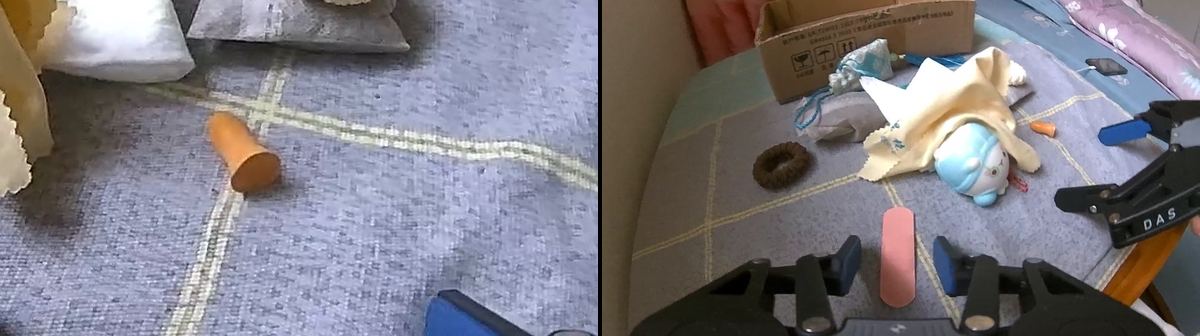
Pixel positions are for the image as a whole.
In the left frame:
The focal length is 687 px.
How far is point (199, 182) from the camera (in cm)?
17.9
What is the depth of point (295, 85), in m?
0.203
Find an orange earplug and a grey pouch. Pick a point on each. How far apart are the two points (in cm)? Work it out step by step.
Orange earplug: pixel (245, 151), depth: about 17.2 cm
Grey pouch: pixel (295, 18), depth: about 20.3 cm
Gap in the image plane: about 4.3 cm
Depth gap = 20.3 - 17.2 = 3.1 cm
Distance = sqrt(gap in the image plane^2 + depth gap^2) = sqrt(4.3^2 + 3.1^2) = 5.3 cm
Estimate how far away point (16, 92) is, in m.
0.165
